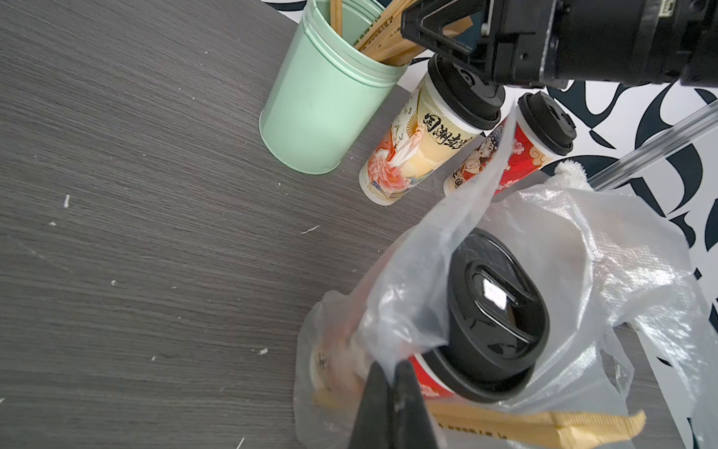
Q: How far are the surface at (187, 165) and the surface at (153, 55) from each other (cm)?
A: 12.8 centimetres
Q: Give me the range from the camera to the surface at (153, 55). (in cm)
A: 34.1 centimetres
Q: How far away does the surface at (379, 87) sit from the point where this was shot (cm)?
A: 28.4 centimetres
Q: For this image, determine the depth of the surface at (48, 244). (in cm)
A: 23.6 centimetres
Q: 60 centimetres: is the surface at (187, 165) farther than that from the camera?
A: No
